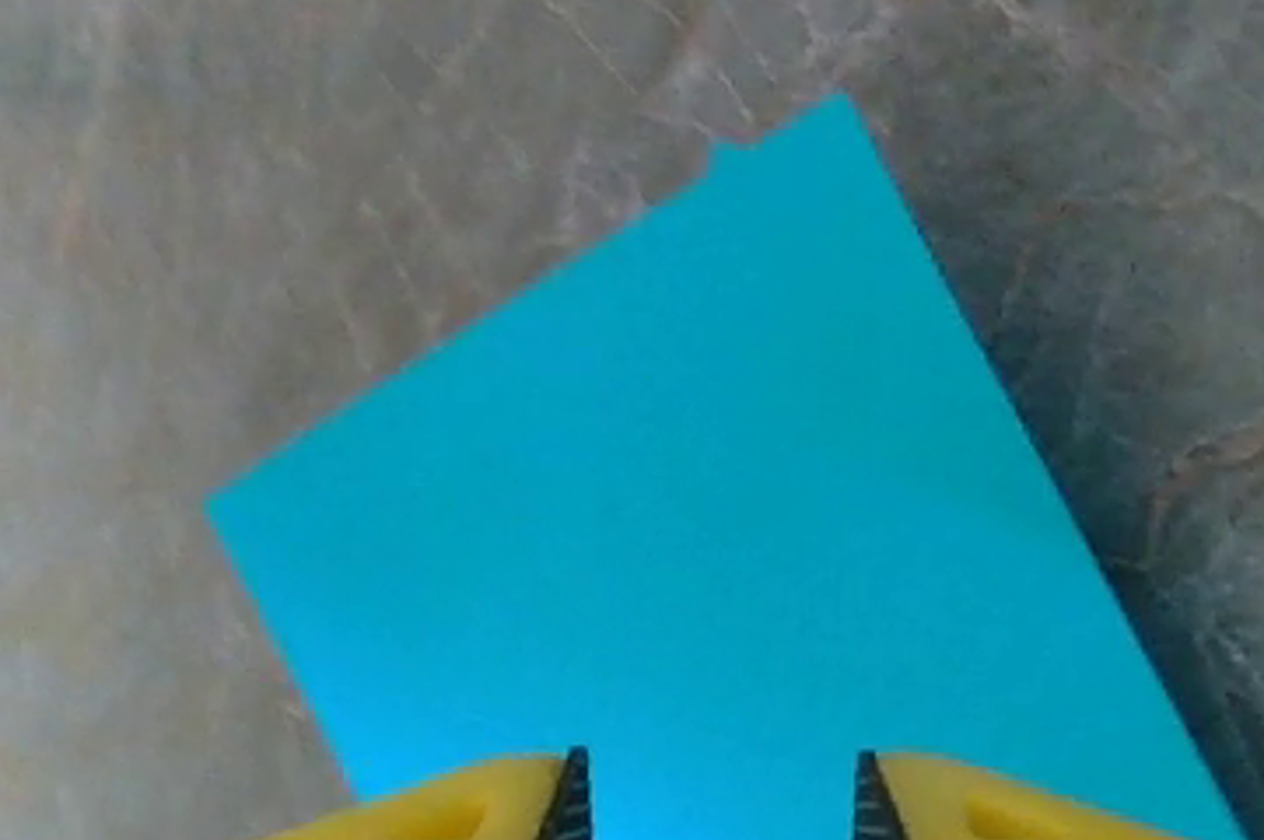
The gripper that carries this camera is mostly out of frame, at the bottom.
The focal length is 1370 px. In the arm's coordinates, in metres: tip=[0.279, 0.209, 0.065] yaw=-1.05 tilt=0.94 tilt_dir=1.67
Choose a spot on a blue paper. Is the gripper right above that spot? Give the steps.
Blue paper: pixel (712, 519)
Going straight down, the gripper lands at: (1064, 688)
Offset right in the picture ≈ -0.029 m
Offset up in the picture ≈ 0.011 m
Picture right, in the arm's axes = (cos(yaw), sin(yaw)) = (cos(-1.05), sin(-1.05)) = (0.498, -0.867)
Picture up, in the arm's axes = (-sin(yaw), cos(yaw)) = (0.867, 0.498)
Move = offset right × picture right + offset up × picture up = -0.029 × (0.498, -0.867) + 0.011 × (0.867, 0.498) = (-0.005, 0.031) m
Target = tip + move = (0.279, 0.209) + (-0.005, 0.031) = (0.274, 0.240) m
Distance to move = √((-0.005)² + 0.031²) = 0.031 m
Lined up (within 0.02 m)? 0.031 ≥ 0.02, so no
